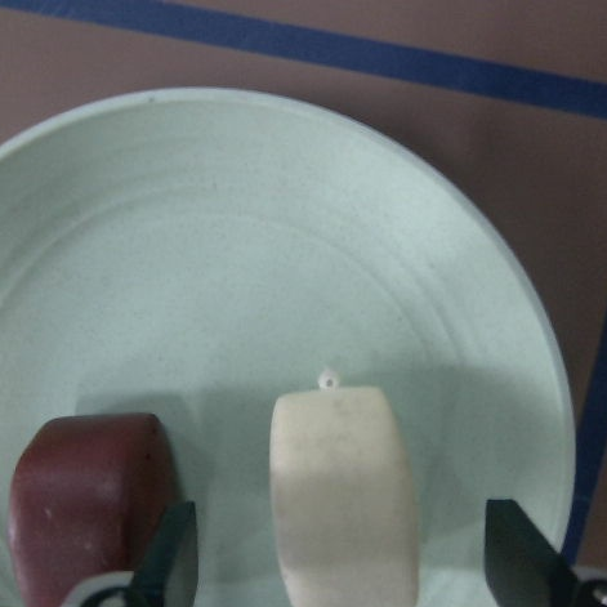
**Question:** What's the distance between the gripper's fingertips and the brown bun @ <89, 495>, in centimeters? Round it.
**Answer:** About 7cm.

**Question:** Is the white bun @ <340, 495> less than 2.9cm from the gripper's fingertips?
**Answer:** Yes.

